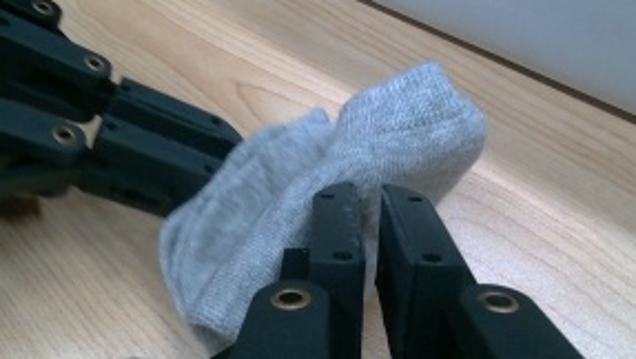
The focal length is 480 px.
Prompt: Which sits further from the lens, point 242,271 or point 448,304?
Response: Point 242,271.

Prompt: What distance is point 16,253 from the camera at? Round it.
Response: 0.16 m.

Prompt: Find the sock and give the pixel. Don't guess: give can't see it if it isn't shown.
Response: 346,151

